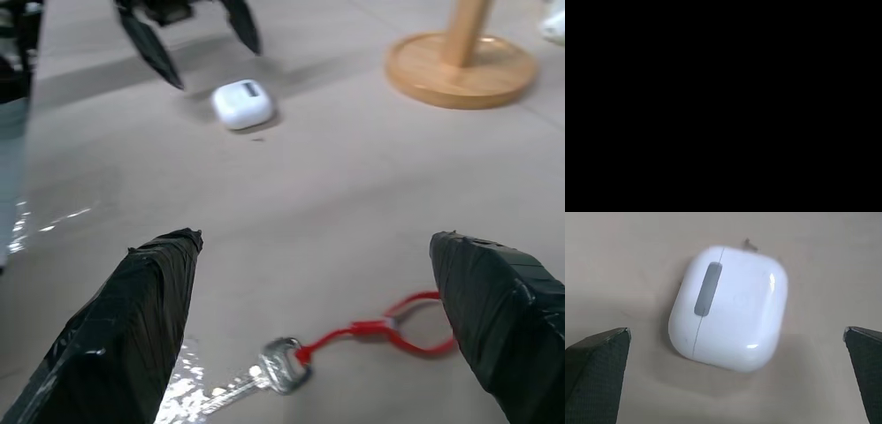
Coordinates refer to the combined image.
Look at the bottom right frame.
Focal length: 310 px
Let me know the depth of the white earbud case at <729, 308>.
(a) 121 millimeters
(b) 40 millimeters
(c) 57 millimeters
(d) 84 millimeters
=> (a) 121 millimeters
Before I do anything, I need to know how wide the white earbud case at <729, 308> is.
(a) 66 millimeters
(b) 43 millimeters
=> (b) 43 millimeters
